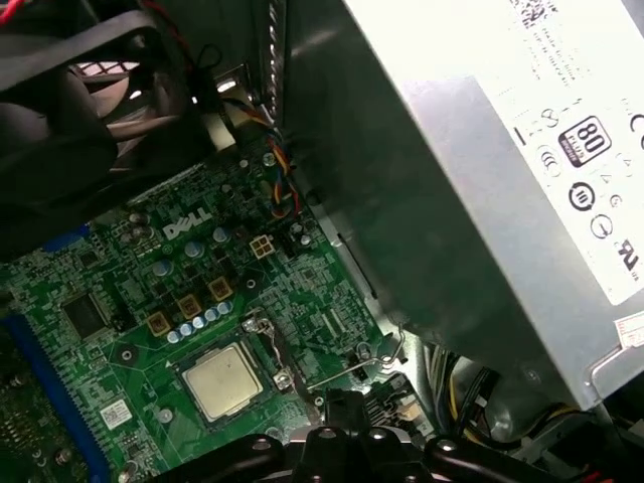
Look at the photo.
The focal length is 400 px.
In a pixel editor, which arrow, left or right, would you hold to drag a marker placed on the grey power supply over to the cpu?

Left.

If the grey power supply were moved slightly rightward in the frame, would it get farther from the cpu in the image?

Yes.

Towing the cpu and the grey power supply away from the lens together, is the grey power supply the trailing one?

Yes.

